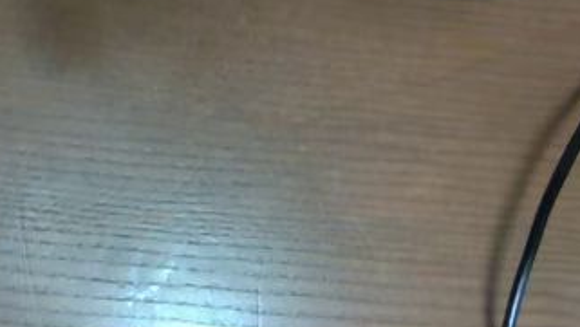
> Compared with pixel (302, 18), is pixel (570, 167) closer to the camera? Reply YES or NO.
NO
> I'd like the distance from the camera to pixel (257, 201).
Close to 218 mm.
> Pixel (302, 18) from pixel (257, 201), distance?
It comes to 67 mm.
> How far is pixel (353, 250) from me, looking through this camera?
The camera is 231 mm from pixel (353, 250).
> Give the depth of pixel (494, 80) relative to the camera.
It's roughly 228 mm from the lens.
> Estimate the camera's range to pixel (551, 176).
Depth: 239 mm.
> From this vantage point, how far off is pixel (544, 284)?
Close to 255 mm.
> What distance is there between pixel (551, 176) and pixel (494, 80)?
Approximately 45 mm.
